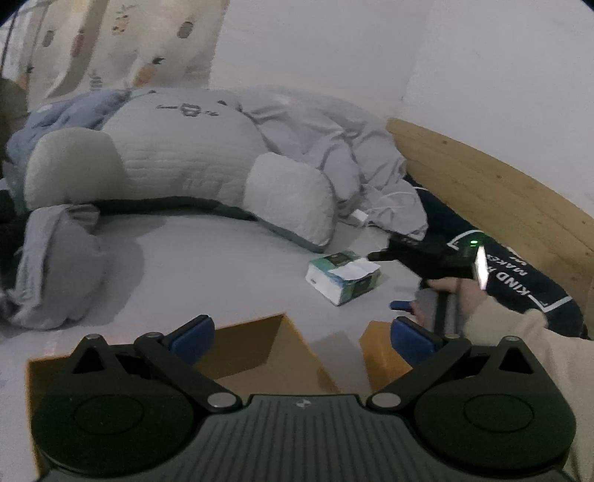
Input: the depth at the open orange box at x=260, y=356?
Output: 342 mm
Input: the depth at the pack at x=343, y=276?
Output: 533 mm
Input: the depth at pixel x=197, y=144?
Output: 563 mm
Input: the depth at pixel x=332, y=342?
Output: 449 mm
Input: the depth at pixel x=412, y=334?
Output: 112 mm
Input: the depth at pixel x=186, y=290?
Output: 455 mm
